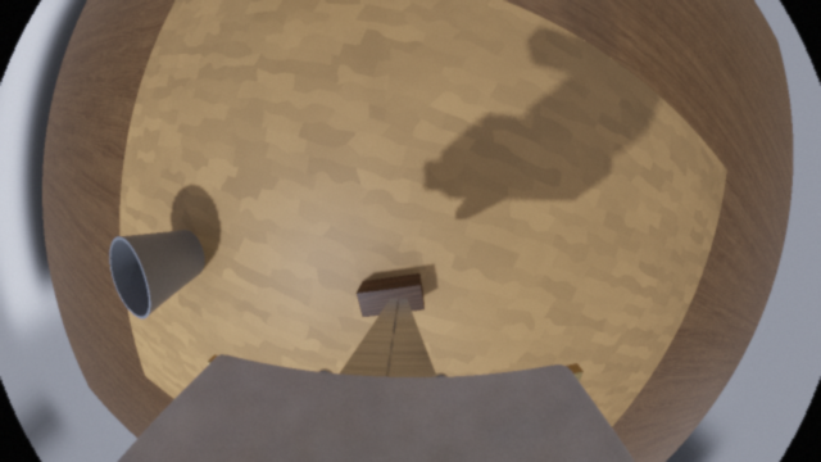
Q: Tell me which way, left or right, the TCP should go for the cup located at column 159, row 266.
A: Left
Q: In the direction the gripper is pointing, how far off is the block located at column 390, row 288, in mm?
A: Approx. 75 mm
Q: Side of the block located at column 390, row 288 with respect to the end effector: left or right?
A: Left
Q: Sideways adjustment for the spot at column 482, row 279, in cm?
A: Right: 7.7 cm
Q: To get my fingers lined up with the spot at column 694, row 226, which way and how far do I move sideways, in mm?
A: Right: 428 mm
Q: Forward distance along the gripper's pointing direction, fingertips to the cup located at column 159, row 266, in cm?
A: Approx. 2.3 cm
